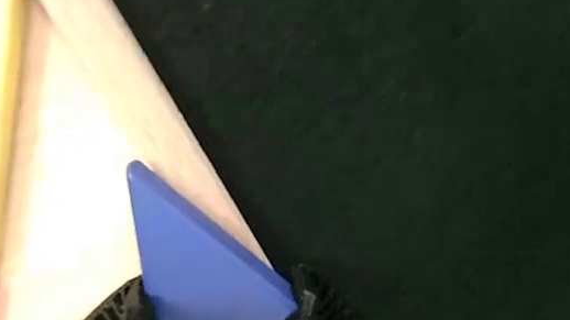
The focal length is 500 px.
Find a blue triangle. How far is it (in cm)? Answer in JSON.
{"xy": [196, 288], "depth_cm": 11.6}
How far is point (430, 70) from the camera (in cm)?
11.2
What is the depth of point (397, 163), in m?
0.120
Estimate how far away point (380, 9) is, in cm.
10.7
